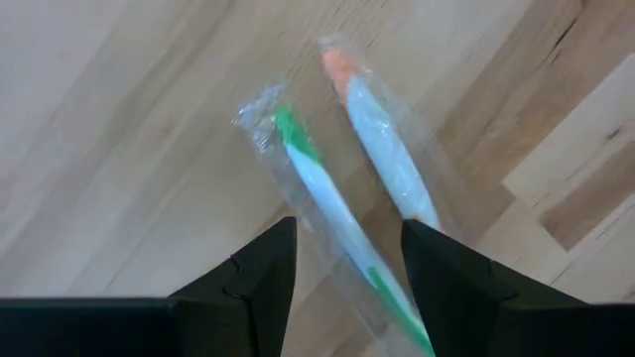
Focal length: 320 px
Distance from the end of the fingers to the toothbrush at (344, 227), please.
Approx. 0.6cm
